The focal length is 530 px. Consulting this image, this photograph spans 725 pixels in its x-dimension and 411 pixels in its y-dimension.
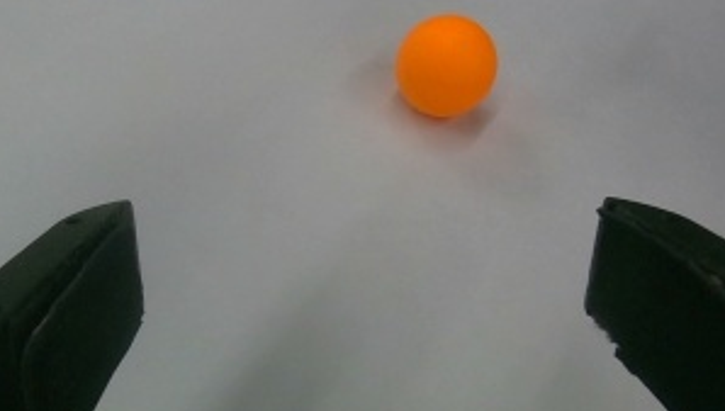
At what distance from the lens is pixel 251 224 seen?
0.178m

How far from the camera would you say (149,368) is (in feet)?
0.472

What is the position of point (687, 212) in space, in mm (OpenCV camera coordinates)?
(126, 3, 219)

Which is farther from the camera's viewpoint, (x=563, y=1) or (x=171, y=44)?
(x=563, y=1)

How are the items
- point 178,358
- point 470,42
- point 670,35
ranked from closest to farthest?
point 178,358 < point 470,42 < point 670,35

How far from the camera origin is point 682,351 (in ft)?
0.234

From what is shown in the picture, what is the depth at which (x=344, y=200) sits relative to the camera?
19.1 cm

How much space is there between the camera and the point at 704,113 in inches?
10.24

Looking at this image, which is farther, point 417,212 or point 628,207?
point 417,212

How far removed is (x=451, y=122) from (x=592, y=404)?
117mm

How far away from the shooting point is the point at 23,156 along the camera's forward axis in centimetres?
17.7

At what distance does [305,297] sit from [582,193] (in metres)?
0.119

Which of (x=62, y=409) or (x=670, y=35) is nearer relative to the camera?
(x=62, y=409)

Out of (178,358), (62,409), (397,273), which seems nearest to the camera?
(62,409)

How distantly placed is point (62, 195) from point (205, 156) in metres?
0.051

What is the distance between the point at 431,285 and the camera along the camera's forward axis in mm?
177

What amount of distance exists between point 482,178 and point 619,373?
80 mm

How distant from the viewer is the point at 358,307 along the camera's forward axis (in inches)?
6.60

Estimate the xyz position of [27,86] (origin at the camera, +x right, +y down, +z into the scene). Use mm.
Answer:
(-135, -48, 197)

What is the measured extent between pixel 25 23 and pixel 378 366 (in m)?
0.211

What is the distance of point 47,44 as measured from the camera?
0.213 metres

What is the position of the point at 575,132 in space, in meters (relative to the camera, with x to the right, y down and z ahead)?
(0.091, -0.032, 0.236)

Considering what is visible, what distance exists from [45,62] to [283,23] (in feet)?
0.353
